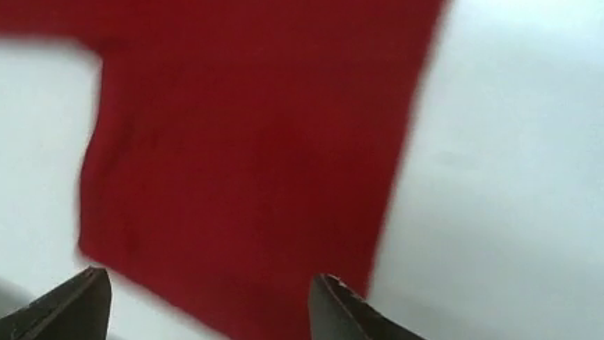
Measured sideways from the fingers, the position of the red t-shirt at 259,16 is 1.8 cm right.
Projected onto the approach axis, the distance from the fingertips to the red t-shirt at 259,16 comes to 13.3 cm.
